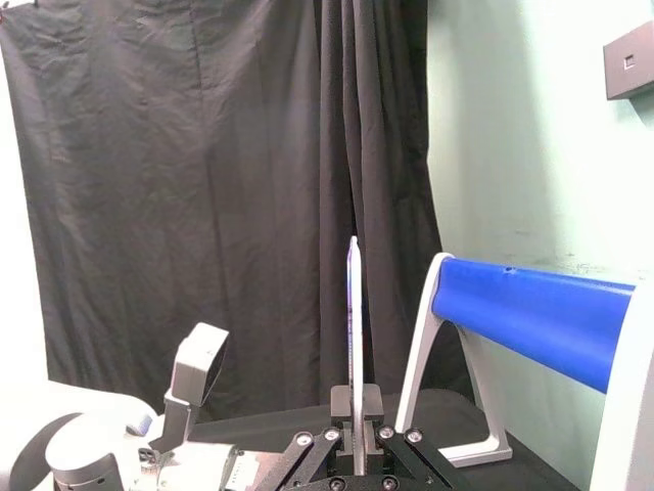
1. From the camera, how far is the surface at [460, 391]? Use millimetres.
That's 1044 mm.
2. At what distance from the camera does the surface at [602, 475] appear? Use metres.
Depth: 0.229 m.
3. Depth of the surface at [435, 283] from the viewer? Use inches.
Roughly 19.2 in.
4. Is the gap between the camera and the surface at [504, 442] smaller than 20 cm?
no
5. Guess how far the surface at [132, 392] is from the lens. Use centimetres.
It's 132.6 cm away.
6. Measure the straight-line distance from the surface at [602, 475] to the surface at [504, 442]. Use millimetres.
Best guess: 323 mm.
